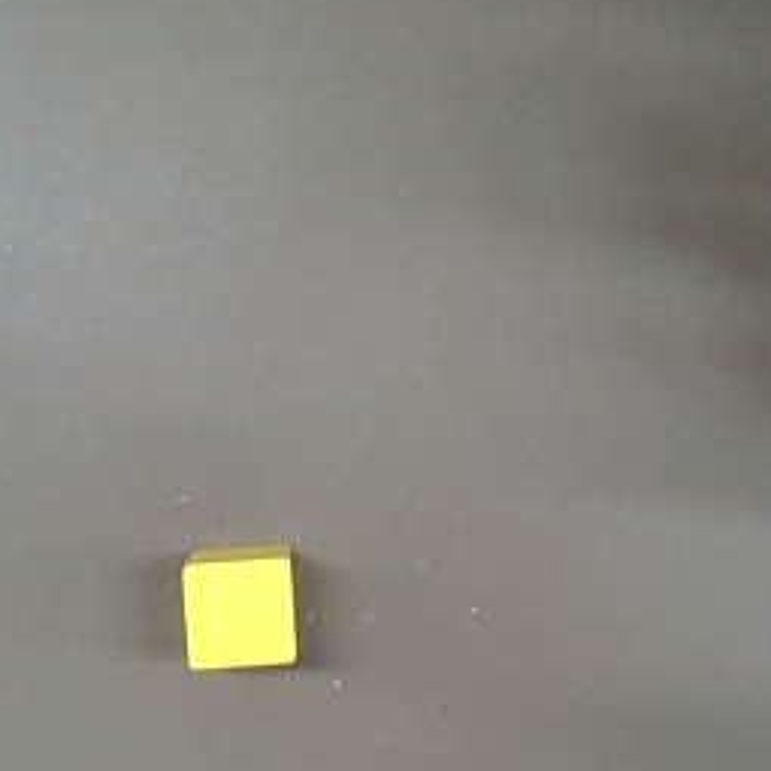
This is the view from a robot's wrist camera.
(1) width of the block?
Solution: 5.4 cm
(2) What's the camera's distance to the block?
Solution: 53.7 cm
